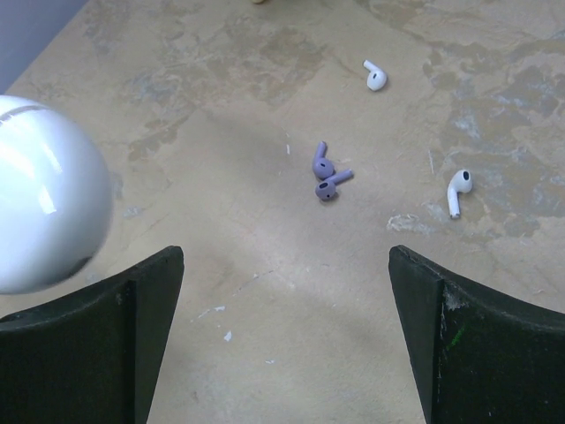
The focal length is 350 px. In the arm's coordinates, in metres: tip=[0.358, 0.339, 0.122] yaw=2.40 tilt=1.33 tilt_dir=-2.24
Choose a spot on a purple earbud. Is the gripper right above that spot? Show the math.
Purple earbud: pixel (322, 168)
Spot straight below the gripper: (333, 298)
Gap right in the picture ≈ 0.001 m
Gap up in the picture ≈ 0.097 m
Picture right, in the arm's axes = (cos(yaw), sin(yaw)) = (cos(2.40), sin(2.40)) = (-0.737, 0.675)
Picture up, in the arm's axes = (-sin(yaw), cos(yaw)) = (-0.675, -0.737)
Move = gap right * picture right + gap up * picture up = 0.001 * (-0.737, 0.675) + 0.097 * (-0.675, -0.737) = (-0.066, -0.071) m
New position = tip + move = (0.358, 0.339) + (-0.066, -0.071) = (0.292, 0.268) m
Length of the move = sqrt((-0.066)^2 + (-0.071)^2) = 0.097 m
Lined up (within 0.02 m)? 0.097 >= 0.02, so no
